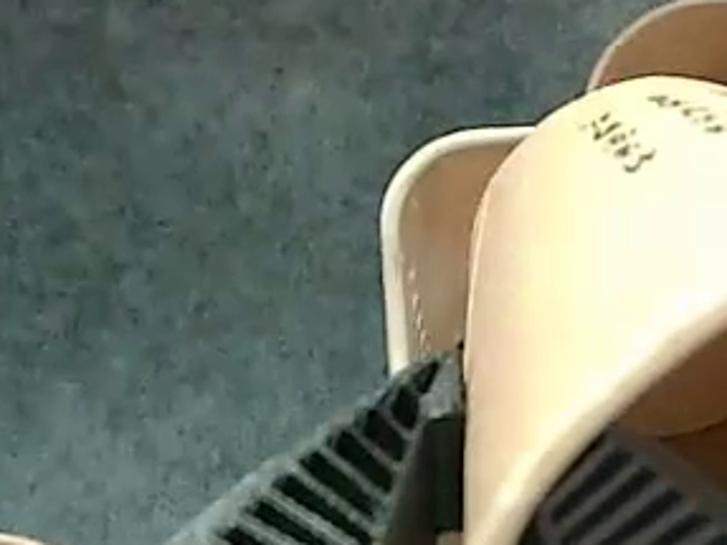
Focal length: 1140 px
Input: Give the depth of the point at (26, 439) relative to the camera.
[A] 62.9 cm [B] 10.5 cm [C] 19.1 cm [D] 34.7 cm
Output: D
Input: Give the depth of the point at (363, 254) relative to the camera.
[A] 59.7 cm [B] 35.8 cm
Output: B
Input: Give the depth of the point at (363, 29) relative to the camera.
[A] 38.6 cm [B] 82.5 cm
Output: A
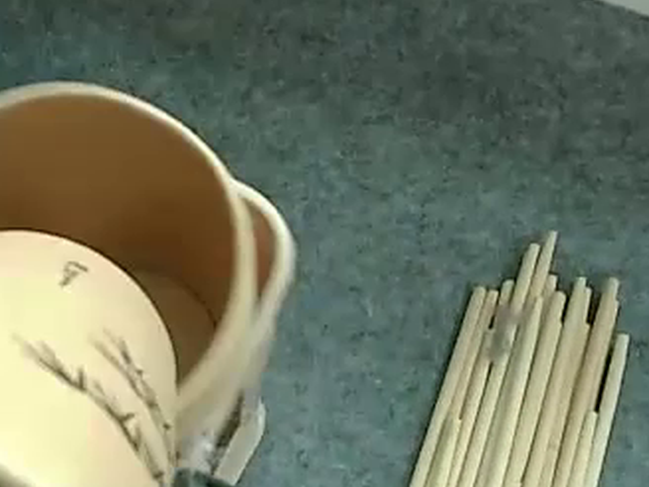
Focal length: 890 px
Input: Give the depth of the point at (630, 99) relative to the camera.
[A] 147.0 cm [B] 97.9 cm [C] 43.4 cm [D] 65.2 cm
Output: C
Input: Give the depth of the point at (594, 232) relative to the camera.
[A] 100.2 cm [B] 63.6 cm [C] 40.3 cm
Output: C
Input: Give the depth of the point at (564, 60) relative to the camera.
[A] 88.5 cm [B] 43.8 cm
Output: B
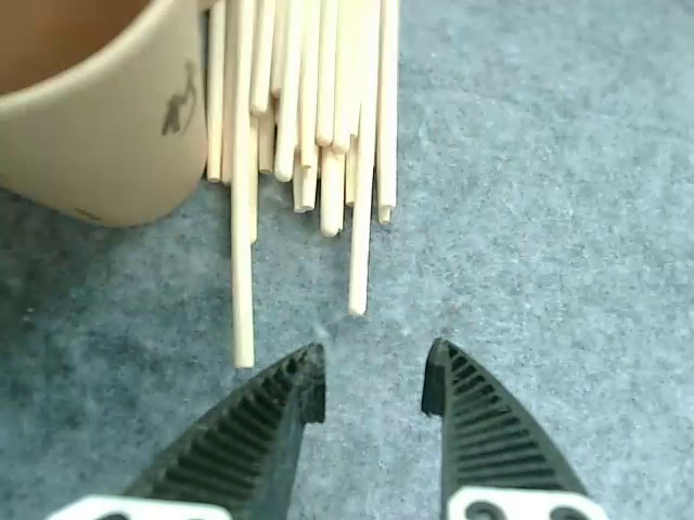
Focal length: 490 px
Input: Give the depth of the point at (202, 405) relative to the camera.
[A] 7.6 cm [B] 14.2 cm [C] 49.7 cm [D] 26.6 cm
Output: B
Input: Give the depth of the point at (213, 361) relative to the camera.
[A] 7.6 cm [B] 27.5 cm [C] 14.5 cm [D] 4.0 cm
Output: C
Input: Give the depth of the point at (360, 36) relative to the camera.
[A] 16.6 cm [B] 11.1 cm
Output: A
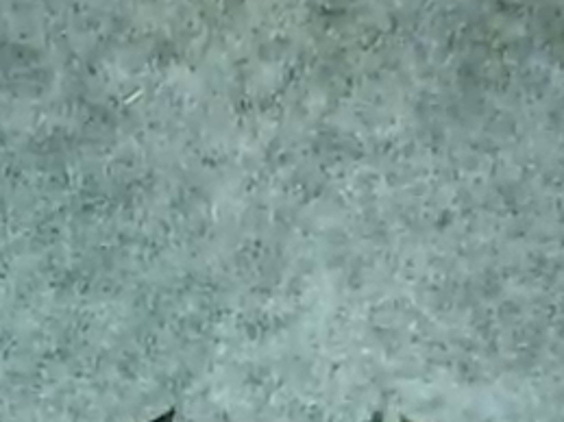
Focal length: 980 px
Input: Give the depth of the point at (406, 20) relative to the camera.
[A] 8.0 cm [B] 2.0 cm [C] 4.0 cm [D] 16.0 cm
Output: D
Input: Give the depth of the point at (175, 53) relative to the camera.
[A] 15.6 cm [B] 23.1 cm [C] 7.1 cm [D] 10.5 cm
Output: A
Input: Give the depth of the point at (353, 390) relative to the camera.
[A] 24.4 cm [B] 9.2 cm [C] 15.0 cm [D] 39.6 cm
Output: C
